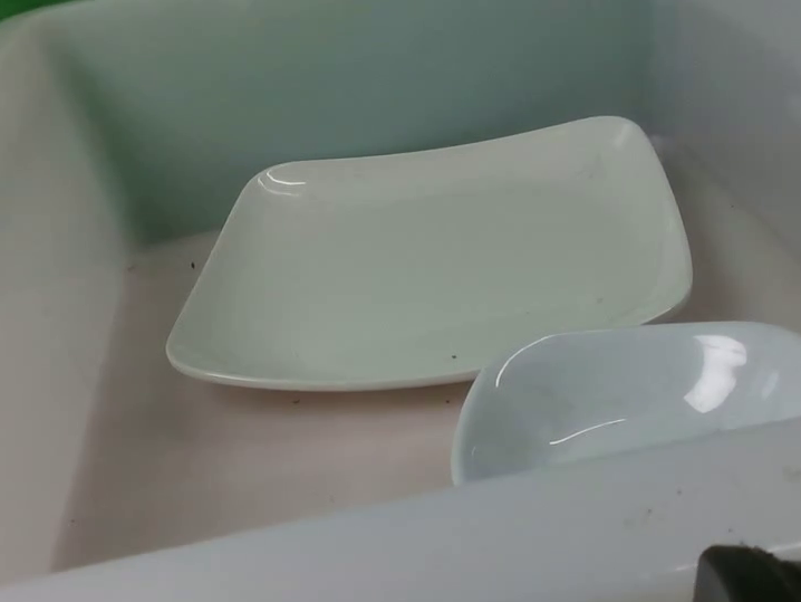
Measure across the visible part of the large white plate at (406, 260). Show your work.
Physical size ~ 23.2 cm
Edges: (187, 300), (682, 226)
Size in the image = sqrt((682 - 187)**2 + (300 - 226)**2) = 501 px
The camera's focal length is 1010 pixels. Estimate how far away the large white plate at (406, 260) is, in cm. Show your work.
Depth = focal length * physical size / size in the image = 1010 * 23.2 / 501 = 46.8 cm
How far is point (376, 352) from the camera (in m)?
0.444
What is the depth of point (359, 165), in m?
0.587
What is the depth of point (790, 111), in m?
0.439
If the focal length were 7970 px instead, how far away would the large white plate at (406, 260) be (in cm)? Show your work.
Depth = focal length * physical size / size in the image = 7970 * 23.2 / 501 = 369.1 cm
